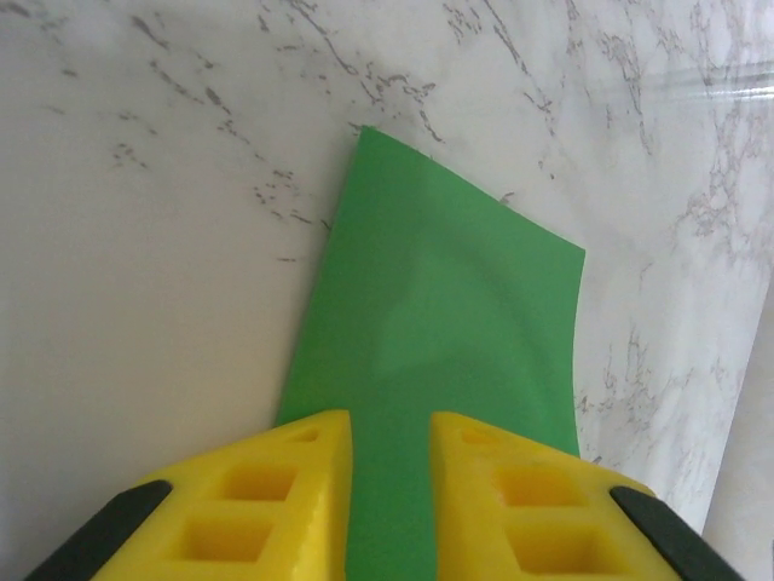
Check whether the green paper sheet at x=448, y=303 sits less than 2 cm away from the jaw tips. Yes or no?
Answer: no
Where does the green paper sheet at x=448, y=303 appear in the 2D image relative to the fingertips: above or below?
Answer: above
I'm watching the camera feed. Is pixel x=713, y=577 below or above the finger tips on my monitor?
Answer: below
